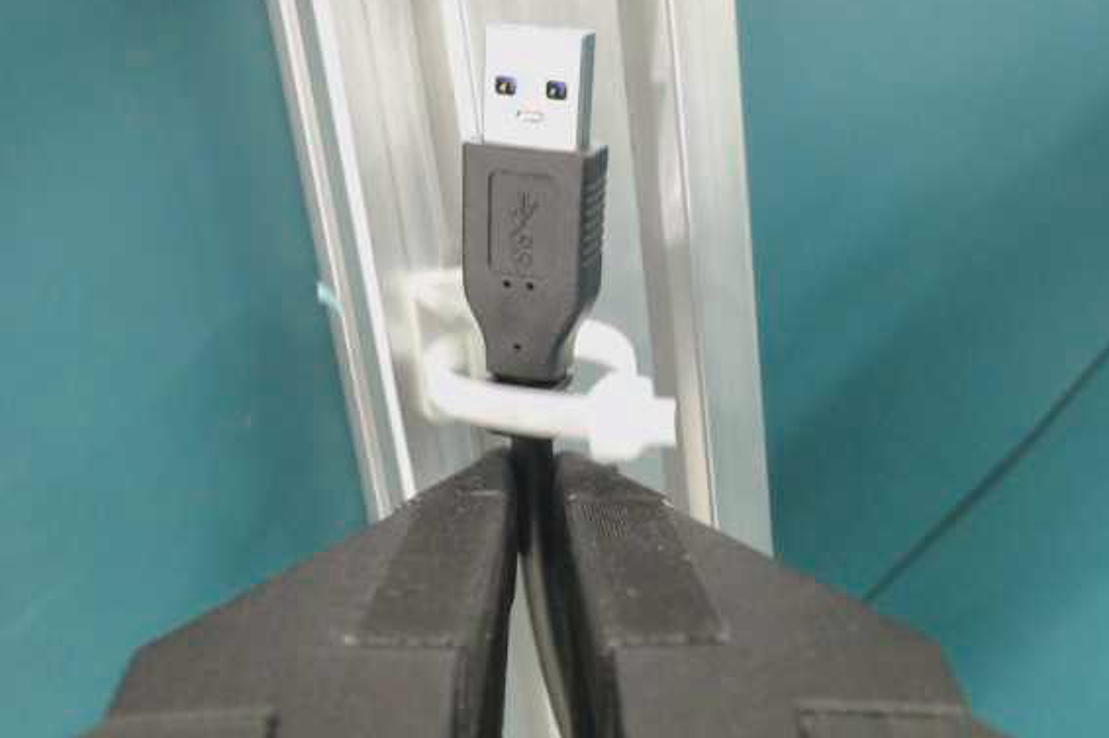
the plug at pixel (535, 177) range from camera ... 14.3 cm
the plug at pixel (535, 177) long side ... 4.1 cm
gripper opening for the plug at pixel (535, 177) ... 1.6 cm
